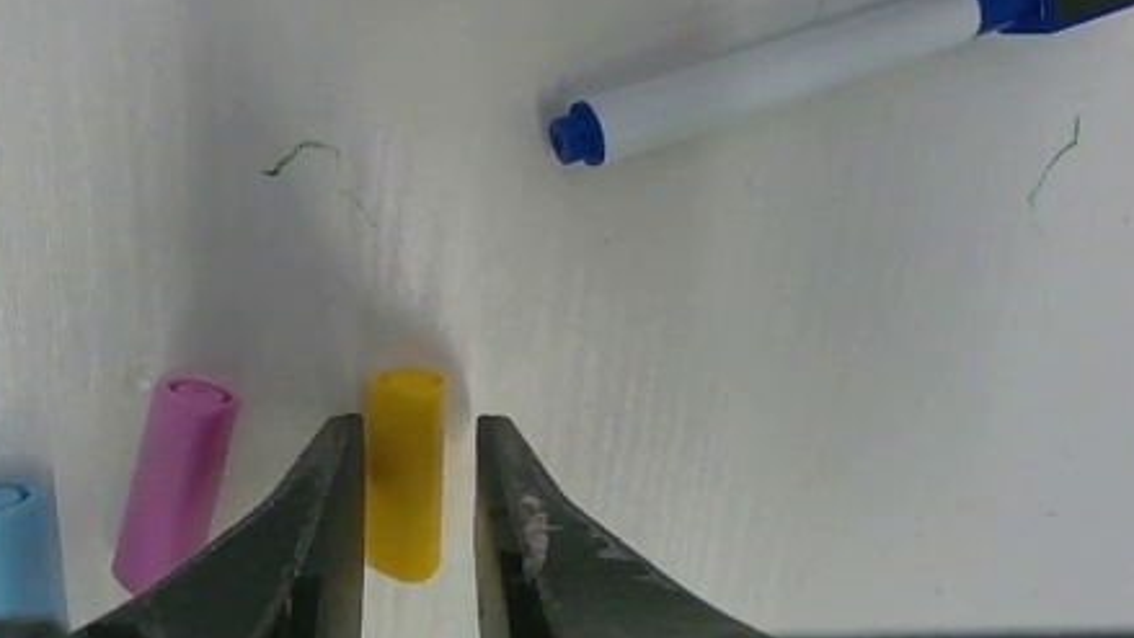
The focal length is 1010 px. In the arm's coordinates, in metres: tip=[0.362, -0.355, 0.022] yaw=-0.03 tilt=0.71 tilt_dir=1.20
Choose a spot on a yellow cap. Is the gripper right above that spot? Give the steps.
Yellow cap: pixel (404, 399)
Where the gripper would land: (417, 436)
Gap right in the picture ≈ -0.002 m
Gap up in the picture ≈ 0.006 m
Picture right, in the arm's axes = (cos(yaw), sin(yaw)) = (cos(-0.03), sin(-0.03)) = (1.000, -0.030)
Picture up, in the arm's axes = (-sin(yaw), cos(yaw)) = (0.030, 1.000)
Move = gap right * picture right + gap up * picture up = -0.002 * (1.000, -0.030) + 0.006 * (0.030, 1.000) = (-0.002, 0.006) m
Goal = tip + move = (0.362, -0.355) + (-0.002, 0.006) = (0.360, -0.349) m
Length of the move = sqrt((-0.002)^2 + 0.006^2) = 0.006 m
Lined up (within 0.02 m)? 0.006 < 0.02, so yes
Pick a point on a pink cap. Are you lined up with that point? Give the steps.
Pink cap: pixel (174, 479)
Where the gripper would land: (417, 436)
Gap right in the picture ≈ -0.035 m
Gap up in the picture ≈ -0.002 m
Picture right, in the arm's axes = (cos(yaw), sin(yaw)) = (cos(-0.03), sin(-0.03)) = (1.000, -0.030)
Picture up, in the arm's axes = (-sin(yaw), cos(yaw)) = (0.030, 1.000)
Move = gap right * picture right + gap up * picture up = -0.035 * (1.000, -0.030) + (-0.002) * (0.030, 1.000) = (-0.035, -0.001) m
Goal = tip + move = (0.362, -0.355) + (-0.035, -0.001) = (0.327, -0.356) m
Length of the move = sqrt((-0.035)^2 + (-0.001)^2) = 0.035 m
Lined up (within 0.02 m)? 0.035 >= 0.02, so no
